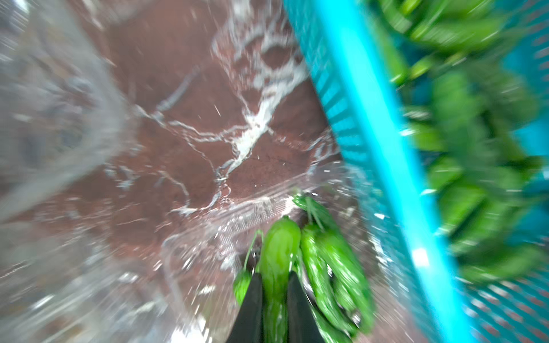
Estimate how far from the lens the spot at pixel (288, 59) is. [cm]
About 16.6 cm from the camera.
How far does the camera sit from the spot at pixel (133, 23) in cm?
Estimated at 15.2 cm.
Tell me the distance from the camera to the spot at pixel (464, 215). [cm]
The spot at pixel (464, 215) sits about 15.4 cm away.
